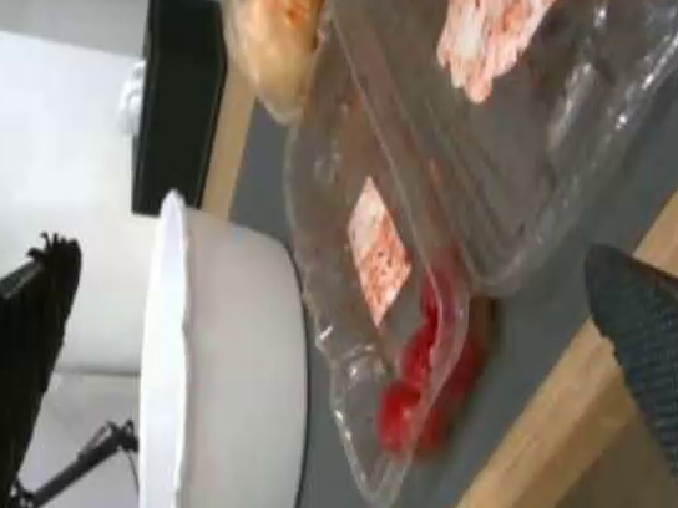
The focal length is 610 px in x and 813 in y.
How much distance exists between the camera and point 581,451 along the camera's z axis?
0.726 ft

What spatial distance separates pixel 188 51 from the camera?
777 millimetres

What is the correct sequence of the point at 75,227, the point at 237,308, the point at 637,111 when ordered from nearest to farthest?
1. the point at 637,111
2. the point at 237,308
3. the point at 75,227

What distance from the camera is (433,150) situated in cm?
28.4

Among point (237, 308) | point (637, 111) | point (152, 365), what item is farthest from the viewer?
point (152, 365)

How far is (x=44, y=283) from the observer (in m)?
0.108

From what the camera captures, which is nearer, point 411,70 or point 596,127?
point 596,127

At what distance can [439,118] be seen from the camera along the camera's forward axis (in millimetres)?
283

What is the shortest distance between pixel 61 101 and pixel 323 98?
0.587 meters

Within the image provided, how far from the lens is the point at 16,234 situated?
94.0 cm

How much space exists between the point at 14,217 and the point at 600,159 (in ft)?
3.070

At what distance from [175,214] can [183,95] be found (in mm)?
349

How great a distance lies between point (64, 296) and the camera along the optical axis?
0.379ft

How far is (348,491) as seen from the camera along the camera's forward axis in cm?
35.9

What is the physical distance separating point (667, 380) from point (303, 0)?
1.177ft

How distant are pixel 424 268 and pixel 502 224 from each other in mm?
42

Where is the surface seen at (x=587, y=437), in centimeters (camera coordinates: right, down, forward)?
(8.5, 4.7, 21.7)

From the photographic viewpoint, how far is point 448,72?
277mm

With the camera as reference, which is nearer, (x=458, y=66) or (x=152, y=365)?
(x=458, y=66)

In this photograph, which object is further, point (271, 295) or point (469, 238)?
point (271, 295)

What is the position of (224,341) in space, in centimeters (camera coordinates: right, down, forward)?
(-7.5, 4.2, 39.0)

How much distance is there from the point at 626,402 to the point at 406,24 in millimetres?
171

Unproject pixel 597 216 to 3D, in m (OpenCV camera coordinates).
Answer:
(0.084, -0.009, 0.207)
